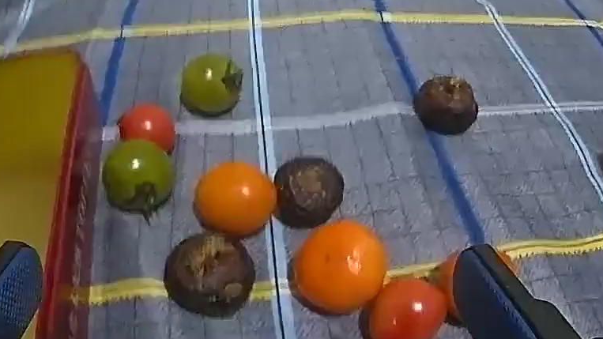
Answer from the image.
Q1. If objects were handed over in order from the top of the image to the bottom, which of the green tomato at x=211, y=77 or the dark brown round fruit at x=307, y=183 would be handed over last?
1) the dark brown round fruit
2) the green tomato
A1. 1) the dark brown round fruit

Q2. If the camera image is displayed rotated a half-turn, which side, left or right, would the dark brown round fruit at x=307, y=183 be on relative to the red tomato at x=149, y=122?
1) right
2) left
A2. 2) left

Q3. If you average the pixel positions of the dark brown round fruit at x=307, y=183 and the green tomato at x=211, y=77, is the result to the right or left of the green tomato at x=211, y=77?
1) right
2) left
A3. 1) right

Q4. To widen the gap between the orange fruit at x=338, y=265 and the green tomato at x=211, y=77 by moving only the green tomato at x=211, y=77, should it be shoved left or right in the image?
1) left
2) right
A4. 1) left

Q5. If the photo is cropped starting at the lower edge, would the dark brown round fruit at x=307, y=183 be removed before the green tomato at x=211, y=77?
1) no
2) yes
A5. 2) yes

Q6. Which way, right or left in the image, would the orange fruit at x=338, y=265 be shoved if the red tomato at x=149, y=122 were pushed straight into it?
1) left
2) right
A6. 2) right

